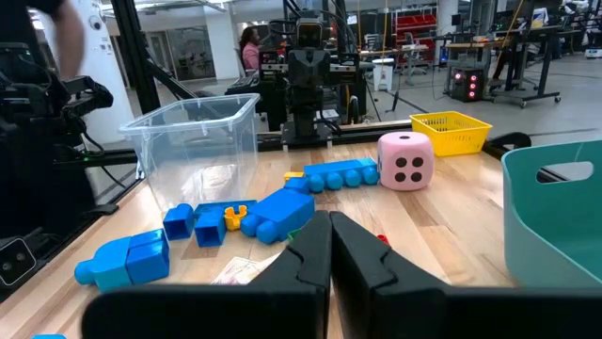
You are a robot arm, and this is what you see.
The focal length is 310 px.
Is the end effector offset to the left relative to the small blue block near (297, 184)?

no

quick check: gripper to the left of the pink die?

yes

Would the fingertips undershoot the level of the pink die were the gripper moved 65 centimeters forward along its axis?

no

